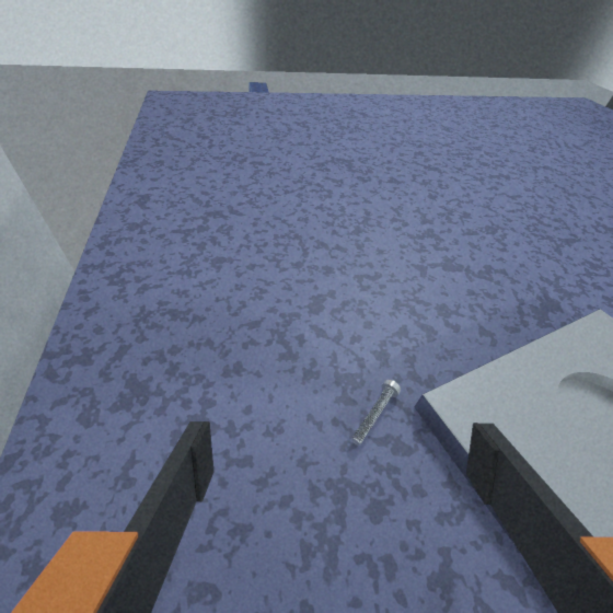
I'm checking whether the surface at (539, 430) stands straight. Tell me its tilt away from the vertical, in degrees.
around 90°
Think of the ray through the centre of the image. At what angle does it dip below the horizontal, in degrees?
around 48°
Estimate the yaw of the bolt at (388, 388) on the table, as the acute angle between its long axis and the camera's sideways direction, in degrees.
around 53°
